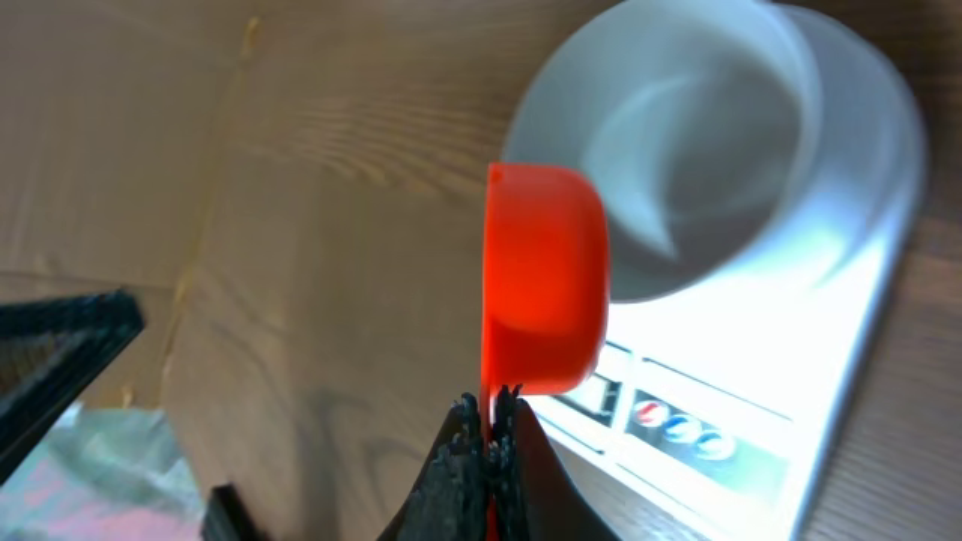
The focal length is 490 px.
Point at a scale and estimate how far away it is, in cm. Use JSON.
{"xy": [702, 412], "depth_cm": 20.7}
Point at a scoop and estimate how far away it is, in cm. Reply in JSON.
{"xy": [546, 232], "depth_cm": 10.6}
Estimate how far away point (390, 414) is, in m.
0.383
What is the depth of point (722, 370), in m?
0.202
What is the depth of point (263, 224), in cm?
62.1
